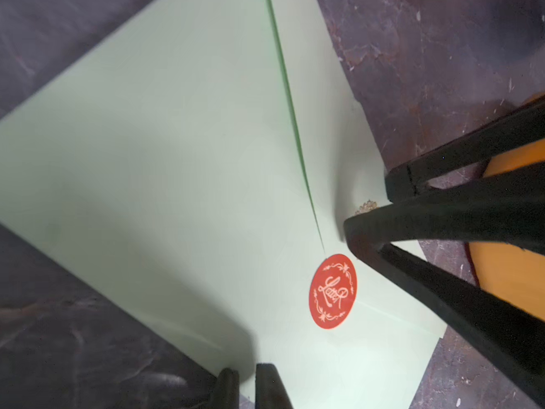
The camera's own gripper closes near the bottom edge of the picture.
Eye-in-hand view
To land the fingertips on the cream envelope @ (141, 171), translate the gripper 2.7 cm to the left, 6.8 cm up and 0.7 cm forward.
